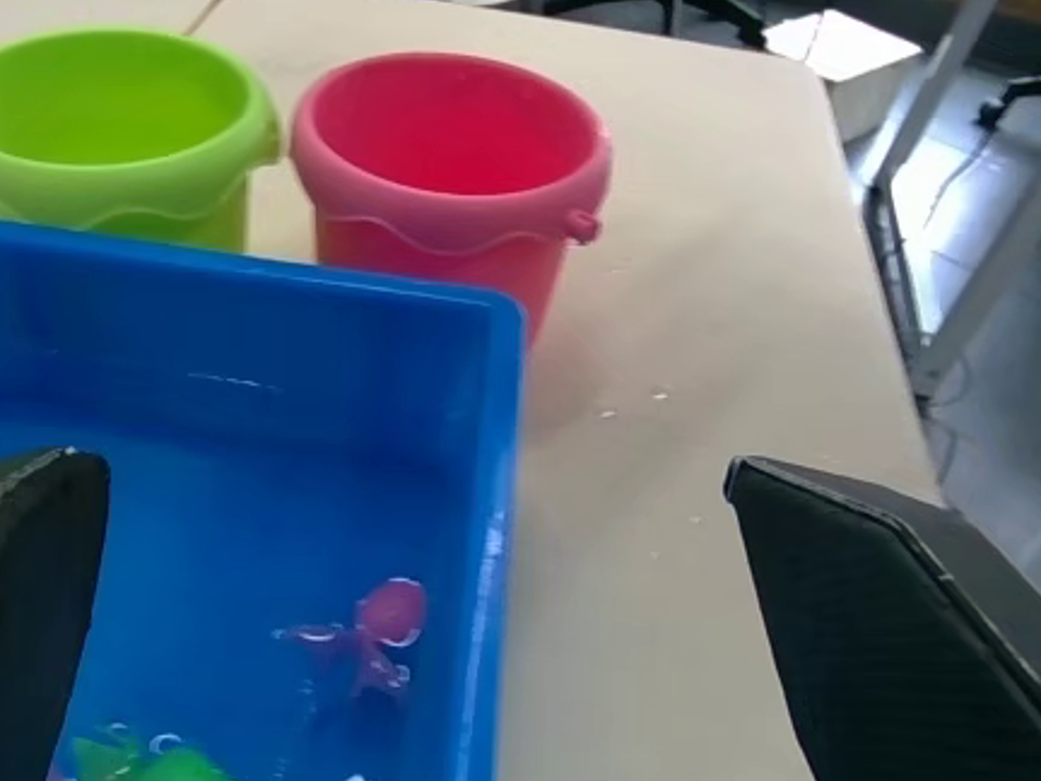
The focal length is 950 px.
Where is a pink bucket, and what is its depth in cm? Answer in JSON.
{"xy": [451, 167], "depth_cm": 38.1}
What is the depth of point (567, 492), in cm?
33.2
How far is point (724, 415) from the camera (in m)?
0.375
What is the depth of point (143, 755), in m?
0.235
